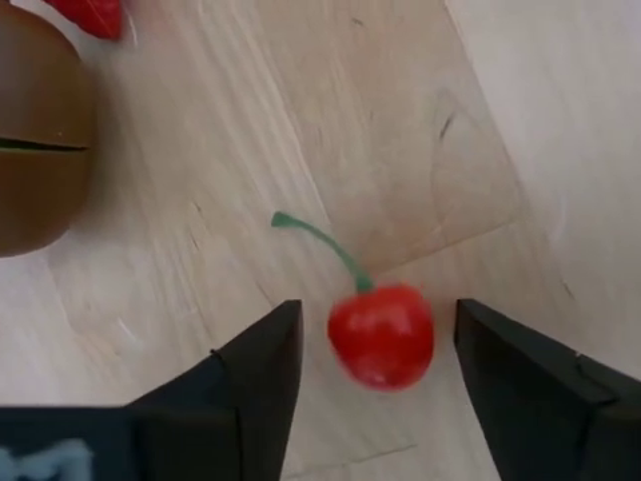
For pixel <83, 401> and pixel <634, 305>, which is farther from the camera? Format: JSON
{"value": "pixel <83, 401>"}
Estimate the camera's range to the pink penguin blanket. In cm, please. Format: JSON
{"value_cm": null}
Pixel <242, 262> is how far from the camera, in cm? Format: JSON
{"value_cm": 12.2}
